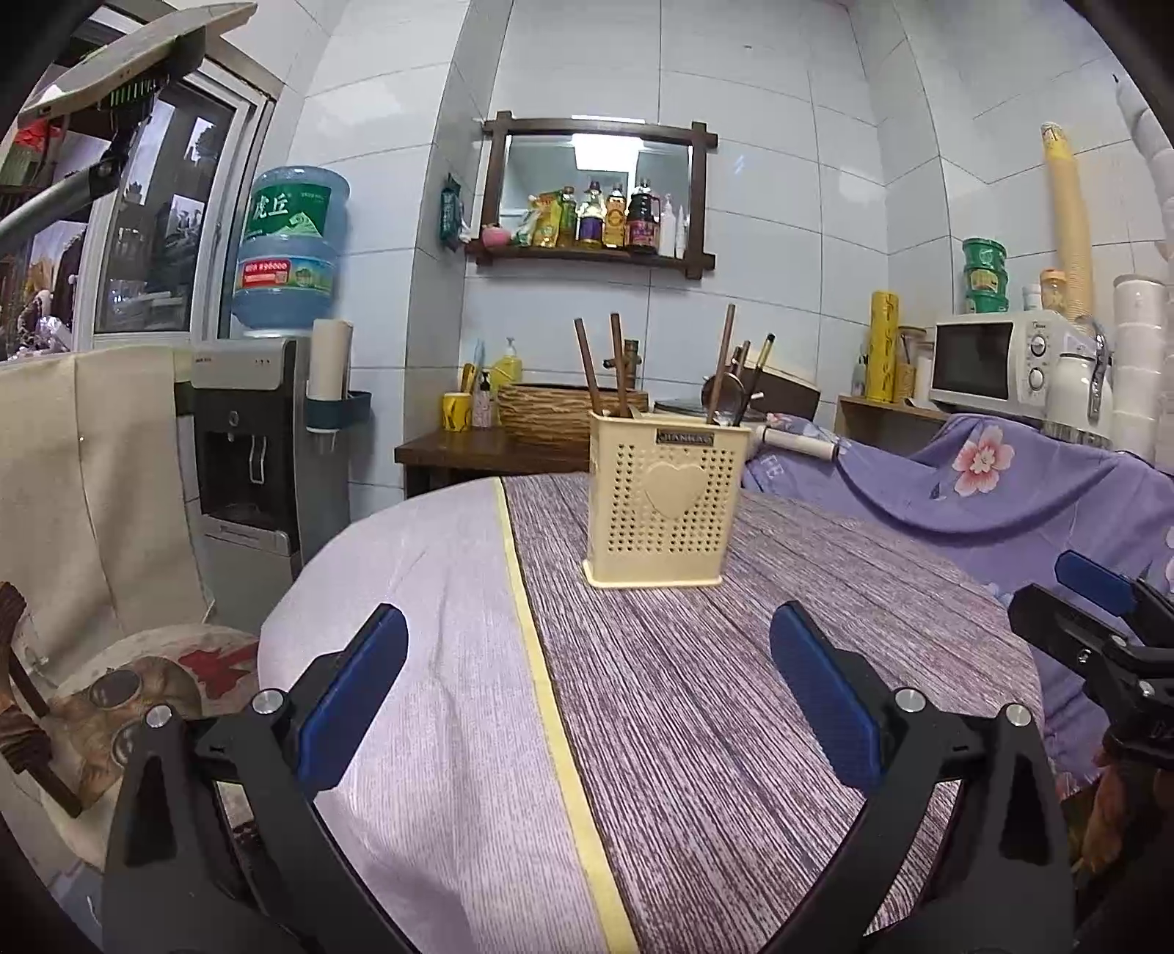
Before I do anything, I need to know how wide the cream perforated utensil holder seen at x=666, y=478 is. (Unit: mm) 137 millimeters
From this vantage point, how far off is the cream perforated utensil holder seen at x=666, y=478? (Unit: mm) 386 millimeters
